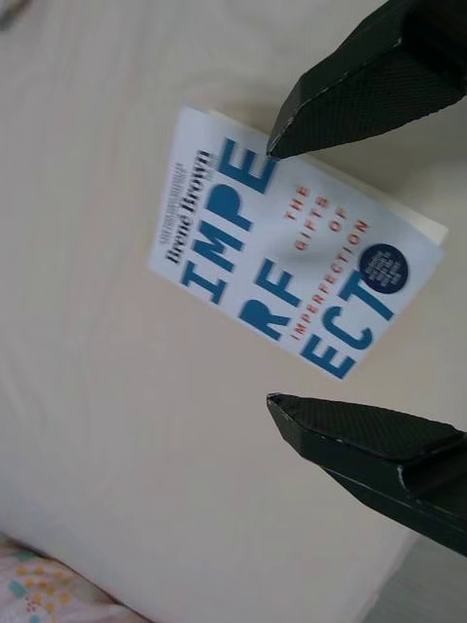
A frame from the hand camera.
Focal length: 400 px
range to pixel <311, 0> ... 26.8 centimetres.
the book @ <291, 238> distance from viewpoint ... 29.6 centimetres.
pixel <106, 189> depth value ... 37.9 centimetres.
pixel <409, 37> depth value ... 6.4 centimetres.
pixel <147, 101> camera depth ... 32.9 centimetres.
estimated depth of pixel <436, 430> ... 7.6 centimetres.
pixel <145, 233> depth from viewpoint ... 37.7 centimetres.
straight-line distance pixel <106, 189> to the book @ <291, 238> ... 19.5 centimetres.
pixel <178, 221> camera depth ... 33.7 centimetres.
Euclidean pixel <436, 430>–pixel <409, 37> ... 7.0 centimetres.
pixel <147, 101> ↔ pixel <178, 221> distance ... 10.3 centimetres.
